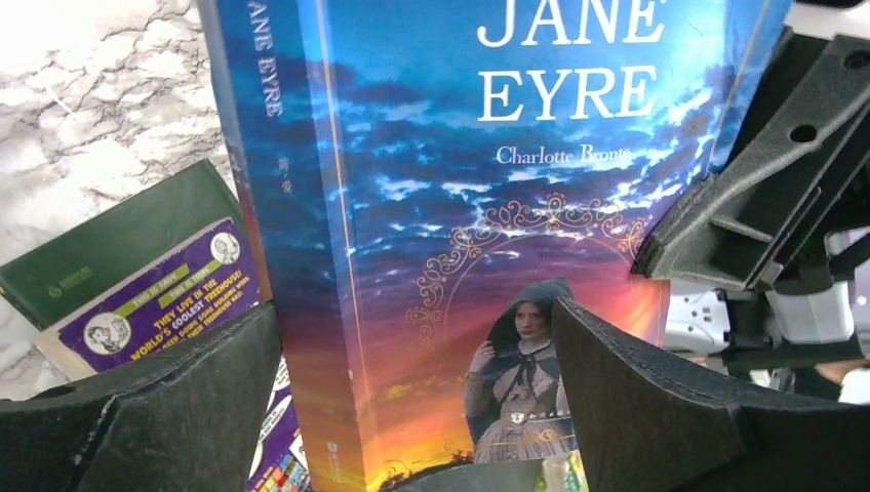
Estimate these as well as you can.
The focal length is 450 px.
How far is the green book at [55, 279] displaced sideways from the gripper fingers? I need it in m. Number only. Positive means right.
-0.212
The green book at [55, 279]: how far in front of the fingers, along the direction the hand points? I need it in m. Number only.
0.070
